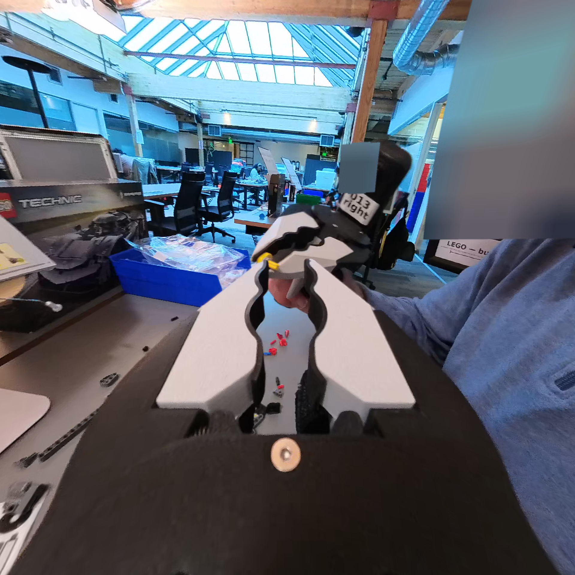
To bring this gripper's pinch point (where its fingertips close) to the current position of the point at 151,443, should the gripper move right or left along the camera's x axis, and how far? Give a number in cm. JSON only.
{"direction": "left", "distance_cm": 3.1}

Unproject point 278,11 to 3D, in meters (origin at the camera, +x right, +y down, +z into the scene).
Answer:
(-0.122, -3.575, 3.122)

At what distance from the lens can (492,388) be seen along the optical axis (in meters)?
0.254

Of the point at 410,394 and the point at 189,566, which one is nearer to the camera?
the point at 189,566

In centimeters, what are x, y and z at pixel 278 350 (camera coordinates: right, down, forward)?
(-1.9, 12.7, 48.8)

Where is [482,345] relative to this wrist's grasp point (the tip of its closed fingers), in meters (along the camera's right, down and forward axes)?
(0.233, 0.084, 0.136)

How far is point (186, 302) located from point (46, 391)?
0.293 m

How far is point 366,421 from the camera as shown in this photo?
63mm

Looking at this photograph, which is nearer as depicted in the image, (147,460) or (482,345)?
(147,460)

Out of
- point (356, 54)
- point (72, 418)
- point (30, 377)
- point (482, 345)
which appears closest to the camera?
point (482, 345)

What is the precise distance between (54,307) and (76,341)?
16.1cm

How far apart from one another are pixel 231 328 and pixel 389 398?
0.054 m

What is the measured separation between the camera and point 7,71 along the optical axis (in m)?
4.459

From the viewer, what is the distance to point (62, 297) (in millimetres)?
510

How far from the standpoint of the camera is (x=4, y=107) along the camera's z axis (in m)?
4.673

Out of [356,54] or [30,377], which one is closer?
[30,377]

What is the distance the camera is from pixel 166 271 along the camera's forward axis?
0.561 meters

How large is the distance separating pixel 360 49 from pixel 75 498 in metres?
6.176

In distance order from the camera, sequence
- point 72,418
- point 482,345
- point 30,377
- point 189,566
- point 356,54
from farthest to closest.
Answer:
point 356,54 → point 30,377 → point 72,418 → point 482,345 → point 189,566

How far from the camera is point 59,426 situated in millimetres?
313

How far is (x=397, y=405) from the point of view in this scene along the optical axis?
2.45 inches

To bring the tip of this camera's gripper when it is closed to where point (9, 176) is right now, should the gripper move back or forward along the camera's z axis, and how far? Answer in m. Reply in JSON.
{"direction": "forward", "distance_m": 0.489}

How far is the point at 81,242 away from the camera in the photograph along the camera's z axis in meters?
0.532

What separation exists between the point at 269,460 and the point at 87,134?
3.422 ft

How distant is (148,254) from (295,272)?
0.558 m

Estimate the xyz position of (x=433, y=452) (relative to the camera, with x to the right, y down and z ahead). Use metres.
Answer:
(0.032, 0.036, 0.053)

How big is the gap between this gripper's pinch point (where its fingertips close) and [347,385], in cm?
9.7
